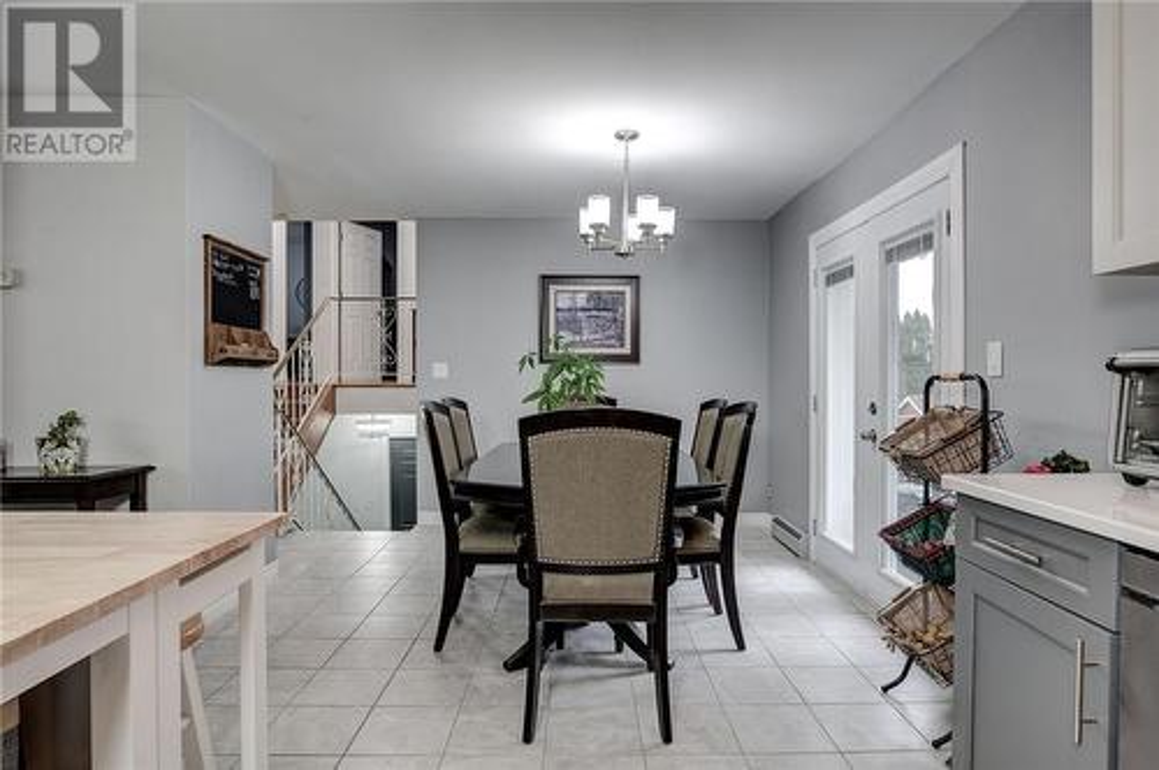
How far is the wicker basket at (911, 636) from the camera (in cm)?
221.5
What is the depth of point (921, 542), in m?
2.289
